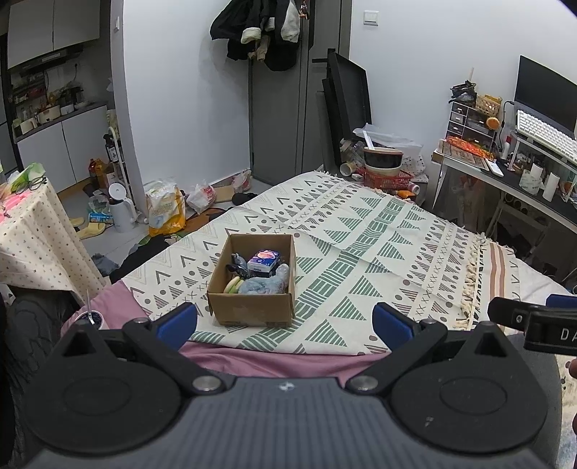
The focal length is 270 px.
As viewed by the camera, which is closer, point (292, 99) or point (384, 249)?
point (384, 249)

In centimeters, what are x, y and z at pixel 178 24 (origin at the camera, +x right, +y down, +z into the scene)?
(-59.8, -120.5, 104.2)

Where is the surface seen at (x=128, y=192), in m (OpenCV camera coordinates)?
(-1.051, -0.320, 1.559)

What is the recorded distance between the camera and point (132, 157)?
1.323 meters

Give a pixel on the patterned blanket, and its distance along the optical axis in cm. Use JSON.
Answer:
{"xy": [361, 245], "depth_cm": 70.6}

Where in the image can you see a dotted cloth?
(32, 231)

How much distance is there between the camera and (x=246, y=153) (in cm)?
196.1

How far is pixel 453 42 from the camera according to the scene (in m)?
0.760

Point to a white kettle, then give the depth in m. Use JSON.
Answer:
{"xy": [121, 211], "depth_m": 1.388}

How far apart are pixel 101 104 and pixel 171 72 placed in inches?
49.75

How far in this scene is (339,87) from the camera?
956 millimetres

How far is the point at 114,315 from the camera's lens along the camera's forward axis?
0.506m

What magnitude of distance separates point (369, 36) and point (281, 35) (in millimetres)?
444

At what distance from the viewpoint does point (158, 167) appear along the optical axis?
142.8 cm

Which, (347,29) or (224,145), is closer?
(347,29)

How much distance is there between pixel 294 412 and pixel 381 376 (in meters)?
0.026

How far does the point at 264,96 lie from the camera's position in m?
1.649

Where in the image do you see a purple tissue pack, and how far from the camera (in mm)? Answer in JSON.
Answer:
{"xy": [264, 260], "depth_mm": 573}

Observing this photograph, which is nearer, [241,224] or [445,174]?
[241,224]

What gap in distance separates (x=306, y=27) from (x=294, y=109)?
0.549 metres

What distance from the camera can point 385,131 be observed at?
1160 millimetres

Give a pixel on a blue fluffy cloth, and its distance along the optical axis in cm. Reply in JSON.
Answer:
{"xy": [261, 286], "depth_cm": 51.2}

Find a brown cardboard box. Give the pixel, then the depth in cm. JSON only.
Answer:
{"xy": [252, 310], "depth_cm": 46.6}
